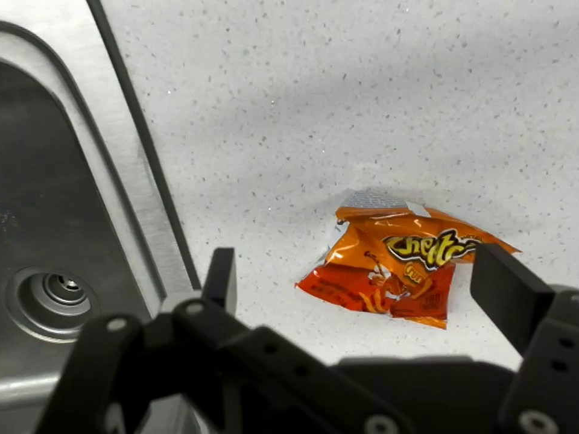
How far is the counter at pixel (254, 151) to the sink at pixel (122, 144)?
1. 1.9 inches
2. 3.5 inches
2
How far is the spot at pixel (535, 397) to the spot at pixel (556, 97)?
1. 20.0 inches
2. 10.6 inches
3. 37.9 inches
2
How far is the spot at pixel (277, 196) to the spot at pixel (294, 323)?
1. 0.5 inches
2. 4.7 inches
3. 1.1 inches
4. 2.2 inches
2
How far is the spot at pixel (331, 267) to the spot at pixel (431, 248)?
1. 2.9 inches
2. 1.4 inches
1
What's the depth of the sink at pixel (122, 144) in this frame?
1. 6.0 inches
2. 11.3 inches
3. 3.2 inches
2
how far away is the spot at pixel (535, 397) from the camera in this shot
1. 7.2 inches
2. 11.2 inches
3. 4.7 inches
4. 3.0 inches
4
